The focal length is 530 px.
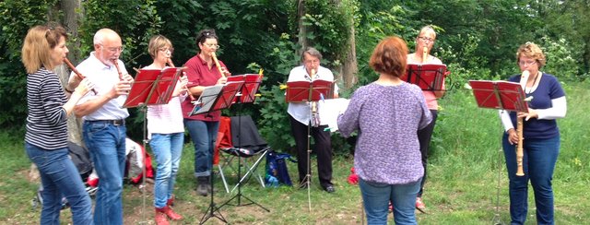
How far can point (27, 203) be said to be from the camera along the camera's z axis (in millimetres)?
5727

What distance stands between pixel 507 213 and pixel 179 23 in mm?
6075

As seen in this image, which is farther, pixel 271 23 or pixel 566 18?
pixel 566 18

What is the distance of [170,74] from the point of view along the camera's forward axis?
13.8ft

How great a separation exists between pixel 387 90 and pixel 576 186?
4544mm

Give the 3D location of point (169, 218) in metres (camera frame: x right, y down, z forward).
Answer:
(-1.23, 1.03, 5.23)

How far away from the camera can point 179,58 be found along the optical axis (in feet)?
31.4

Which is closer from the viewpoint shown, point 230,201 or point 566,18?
point 230,201

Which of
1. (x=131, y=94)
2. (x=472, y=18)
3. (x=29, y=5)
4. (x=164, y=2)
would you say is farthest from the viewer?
(x=472, y=18)

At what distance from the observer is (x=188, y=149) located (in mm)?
8492

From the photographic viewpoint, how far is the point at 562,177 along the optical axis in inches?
273

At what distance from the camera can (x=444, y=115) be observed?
8.28 metres

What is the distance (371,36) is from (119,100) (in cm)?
493

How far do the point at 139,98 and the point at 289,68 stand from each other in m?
3.64

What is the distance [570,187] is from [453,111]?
2701 millimetres

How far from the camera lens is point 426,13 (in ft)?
54.5

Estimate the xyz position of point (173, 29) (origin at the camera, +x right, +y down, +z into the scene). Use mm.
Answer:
(-2069, -1424, 9109)

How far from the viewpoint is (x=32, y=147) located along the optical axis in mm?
3477

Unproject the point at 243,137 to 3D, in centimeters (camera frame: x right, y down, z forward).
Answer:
(-62, 31, 646)

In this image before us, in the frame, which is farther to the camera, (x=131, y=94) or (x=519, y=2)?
(x=519, y=2)

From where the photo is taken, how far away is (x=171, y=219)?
17.1 feet

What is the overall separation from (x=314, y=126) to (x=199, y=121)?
1.36 m

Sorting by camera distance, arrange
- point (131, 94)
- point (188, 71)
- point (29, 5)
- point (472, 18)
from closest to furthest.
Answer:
point (131, 94) → point (188, 71) → point (29, 5) → point (472, 18)
